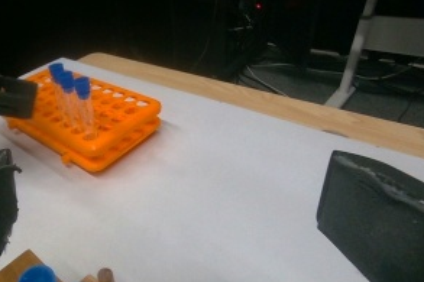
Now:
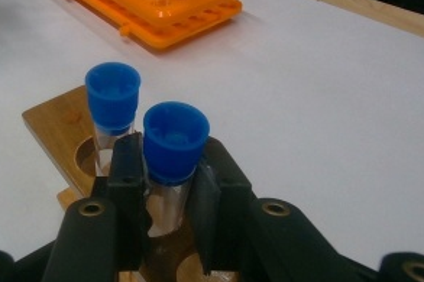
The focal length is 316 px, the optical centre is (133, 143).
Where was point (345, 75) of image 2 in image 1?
[248, 169]
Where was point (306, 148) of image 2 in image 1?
[225, 244]
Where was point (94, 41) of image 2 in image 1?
[41, 170]
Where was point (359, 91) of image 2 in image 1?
[260, 182]
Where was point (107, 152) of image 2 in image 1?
out of view
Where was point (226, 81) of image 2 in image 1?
[156, 191]
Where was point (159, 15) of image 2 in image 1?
[92, 148]
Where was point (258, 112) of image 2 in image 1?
[184, 216]
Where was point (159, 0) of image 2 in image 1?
[89, 134]
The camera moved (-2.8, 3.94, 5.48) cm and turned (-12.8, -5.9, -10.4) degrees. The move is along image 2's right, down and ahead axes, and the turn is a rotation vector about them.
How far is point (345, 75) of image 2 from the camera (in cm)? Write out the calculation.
Match in image 1: (248, 169)
Lens distortion: small
Without the rotation = (248, 169) rotated by (12.8, 5.9, 10.4) degrees = (286, 122)
Disparity in x = 286 - 345 = -59 px
Pixels from centre = 286 - 133 = 153 px
Depth = (focal length * move right - pixels from centre * move ahead) / disparity = (316 * (-2.8) - 153 * 5.48) / (-59) = (-884.8 - 838.44) / (-59) = -1723.24 / (-59) = 29.2 cm
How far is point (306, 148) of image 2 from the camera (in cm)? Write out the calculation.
Match in image 1: (225, 244)
Lens distortion: small
Without the rotation = (225, 244) rotated by (12.8, 5.9, 10.4) degrees = (242, 190)
Disparity in x = 242 - 306 = -64 px
Pixels from centre = 242 - 133 = 109 px
Depth = (focal length * move right - pixels from centre * move ahead) / disparity = (316 * (-2.8) - 109 * 5.48) / (-64) = (-884.8 - 597.32) / (-64) = -1482.12 / (-64) = 23.2 cm
